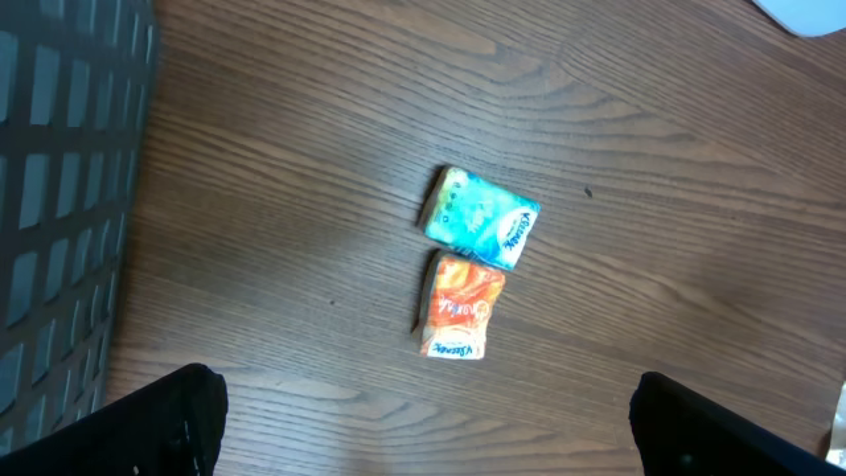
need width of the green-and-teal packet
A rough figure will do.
approx. 5 cm

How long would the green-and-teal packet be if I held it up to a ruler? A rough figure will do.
approx. 7 cm

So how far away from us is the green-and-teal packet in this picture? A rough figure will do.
approx. 30 cm

